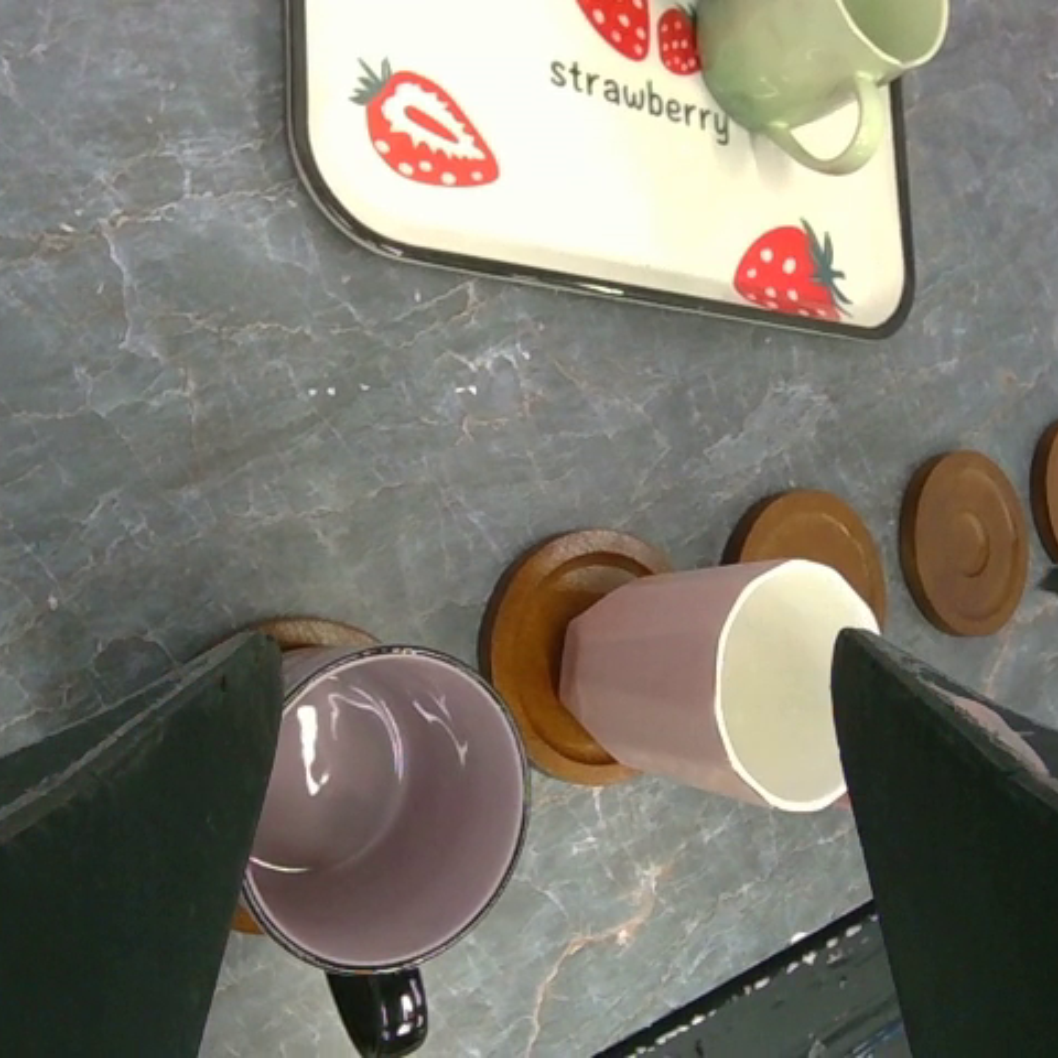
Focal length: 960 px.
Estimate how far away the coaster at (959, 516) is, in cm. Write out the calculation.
Physical size: about 10.7 cm
Edges: (963, 452), (963, 635)
Size in the image = 635 - 452 = 183 px
Distance = focal length * physical size / size in the image = 960 * 10.7 / 183 = 56.1 cm
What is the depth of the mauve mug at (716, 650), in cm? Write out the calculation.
Physical size: about 7.6 cm
Edges: (690, 784), (734, 566)
Size in the image = sqrt((734 - 690)^2 + (784 - 566)^2) = 222 px
Distance = focal length * physical size / size in the image = 960 * 7.6 / 222 = 32.9 cm
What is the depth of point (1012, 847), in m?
0.09
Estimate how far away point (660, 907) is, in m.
0.43
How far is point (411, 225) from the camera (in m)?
0.38
